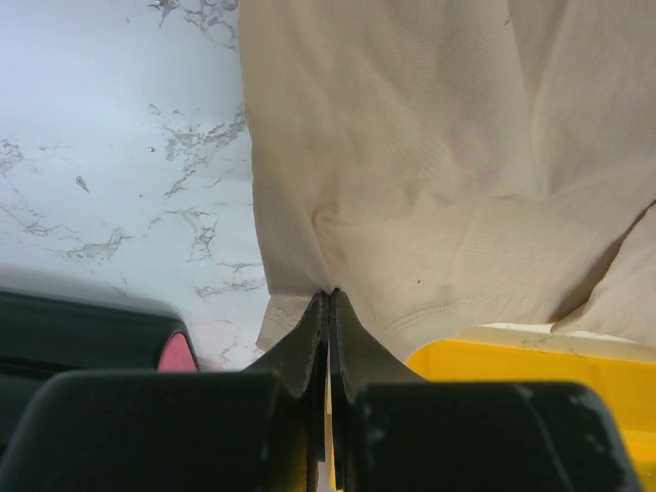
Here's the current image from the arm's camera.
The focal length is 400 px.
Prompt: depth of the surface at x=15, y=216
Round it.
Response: 28 centimetres

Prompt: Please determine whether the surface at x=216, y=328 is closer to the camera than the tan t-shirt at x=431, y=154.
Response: no

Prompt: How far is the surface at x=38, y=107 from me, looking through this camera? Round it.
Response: 21 centimetres

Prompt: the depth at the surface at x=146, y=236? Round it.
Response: 27 centimetres

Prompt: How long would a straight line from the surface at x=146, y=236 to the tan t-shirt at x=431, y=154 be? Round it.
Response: 20 centimetres

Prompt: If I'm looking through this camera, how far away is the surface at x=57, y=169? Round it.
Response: 24 centimetres

